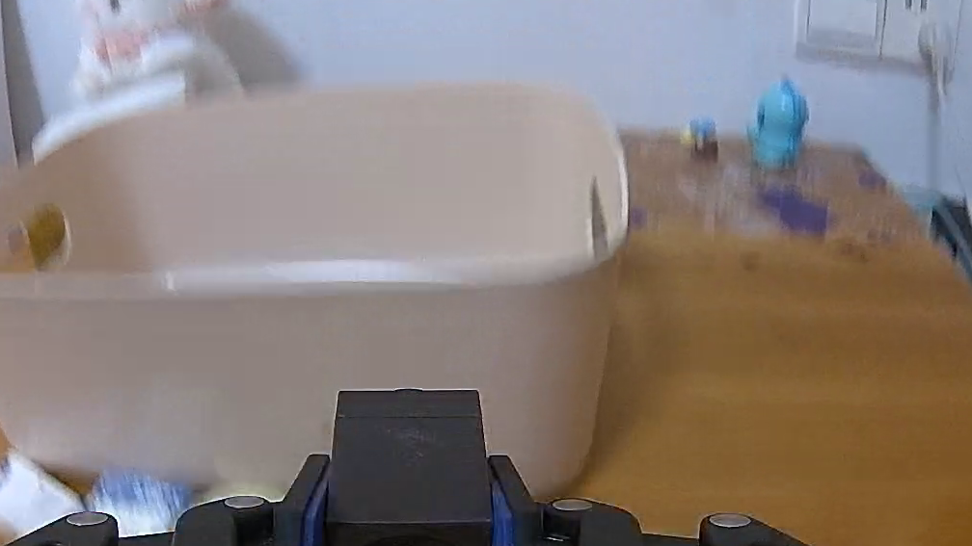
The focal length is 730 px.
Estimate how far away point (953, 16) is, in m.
0.477
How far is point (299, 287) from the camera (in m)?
0.209
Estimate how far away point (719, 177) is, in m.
0.528
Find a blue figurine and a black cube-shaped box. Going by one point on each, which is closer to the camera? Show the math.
Blue figurine: at (781, 109), depth ≈ 51.4 cm
Black cube-shaped box: at (406, 460), depth ≈ 12.8 cm
Depths: 12.8 < 51.4
Closer to the camera: black cube-shaped box
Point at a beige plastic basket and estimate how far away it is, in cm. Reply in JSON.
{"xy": [449, 183], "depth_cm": 39.6}
